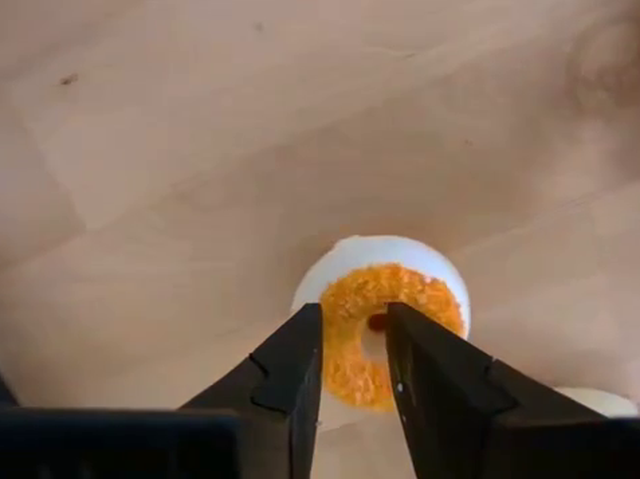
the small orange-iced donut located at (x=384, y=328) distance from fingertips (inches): 0.8
